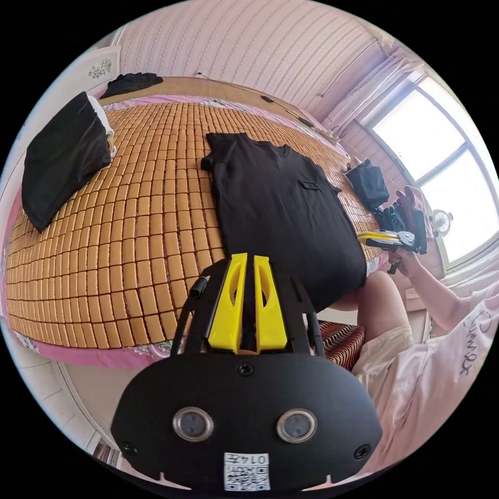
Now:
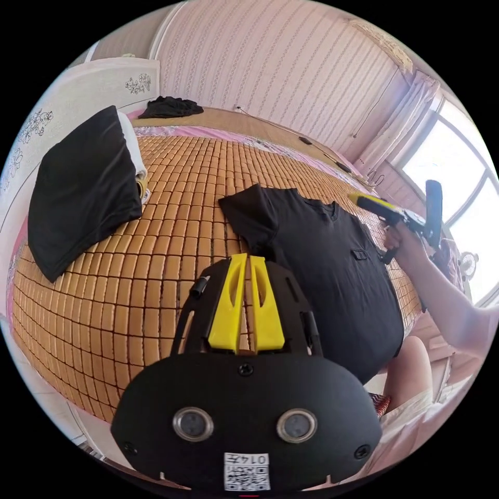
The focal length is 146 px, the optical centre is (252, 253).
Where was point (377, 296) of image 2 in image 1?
[328, 220]
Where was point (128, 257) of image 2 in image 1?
[101, 193]
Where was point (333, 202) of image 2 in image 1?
[285, 145]
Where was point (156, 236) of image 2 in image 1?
[122, 176]
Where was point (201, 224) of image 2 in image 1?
[157, 163]
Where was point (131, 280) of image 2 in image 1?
[103, 207]
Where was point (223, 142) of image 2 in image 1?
[179, 104]
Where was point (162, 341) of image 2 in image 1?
[124, 243]
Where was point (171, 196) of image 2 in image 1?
[133, 148]
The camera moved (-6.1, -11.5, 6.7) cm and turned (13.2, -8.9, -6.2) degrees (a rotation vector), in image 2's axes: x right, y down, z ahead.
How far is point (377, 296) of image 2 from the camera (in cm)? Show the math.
Match in image 1: (328, 220)
Lens distortion: too large to triangulate
Estimated depth ≈ 34.8 cm
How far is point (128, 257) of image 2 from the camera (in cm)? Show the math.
Match in image 1: (101, 193)
Lens distortion: too large to triangulate
Estimated depth ≈ 19.8 cm
